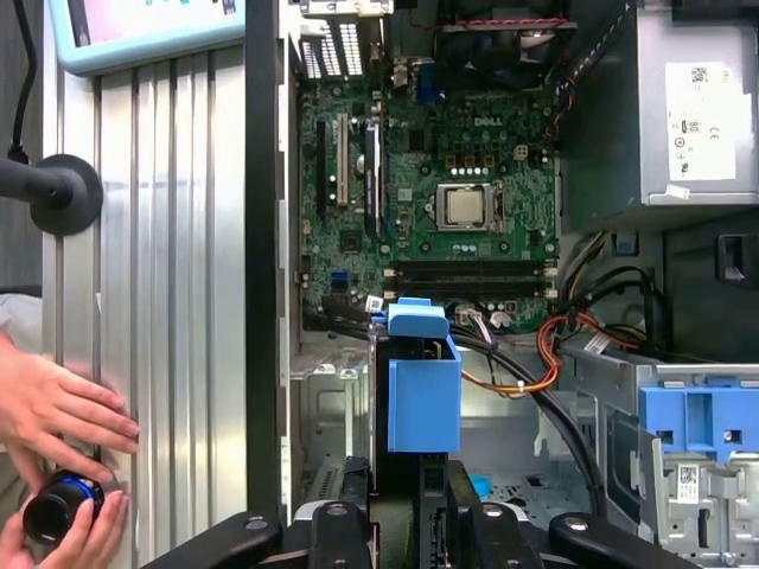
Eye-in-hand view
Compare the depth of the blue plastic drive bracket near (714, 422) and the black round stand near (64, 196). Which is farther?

the black round stand

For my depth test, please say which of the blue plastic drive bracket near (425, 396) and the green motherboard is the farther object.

the green motherboard

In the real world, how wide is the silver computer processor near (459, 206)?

about 53 mm

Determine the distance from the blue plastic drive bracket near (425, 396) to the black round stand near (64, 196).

about 481 mm

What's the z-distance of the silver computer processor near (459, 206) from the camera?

about 444 mm

